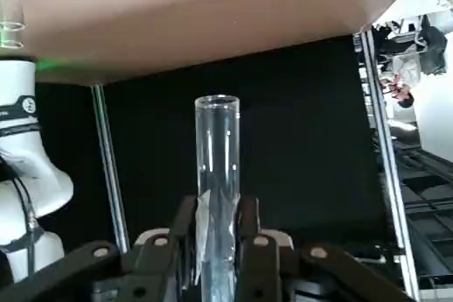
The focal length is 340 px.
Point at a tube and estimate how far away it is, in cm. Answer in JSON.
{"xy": [217, 112], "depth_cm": 13.9}
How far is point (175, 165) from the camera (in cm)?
144.8
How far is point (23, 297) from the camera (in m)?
0.08
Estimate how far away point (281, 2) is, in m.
0.75
